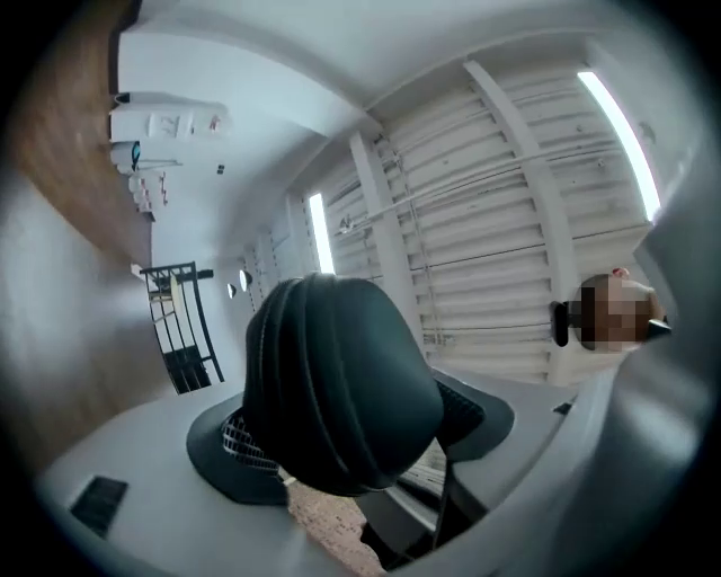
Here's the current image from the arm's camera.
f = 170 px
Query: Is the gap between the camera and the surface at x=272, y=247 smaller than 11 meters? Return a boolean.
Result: True
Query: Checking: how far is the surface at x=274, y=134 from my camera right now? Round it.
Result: 1.7 meters
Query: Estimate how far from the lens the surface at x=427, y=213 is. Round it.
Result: 1.8 meters
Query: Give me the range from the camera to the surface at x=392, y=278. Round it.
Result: 1.8 meters
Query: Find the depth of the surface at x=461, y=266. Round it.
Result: 1.6 meters
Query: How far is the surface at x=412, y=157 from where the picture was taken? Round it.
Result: 1.7 meters
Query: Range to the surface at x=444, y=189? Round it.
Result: 1.6 meters
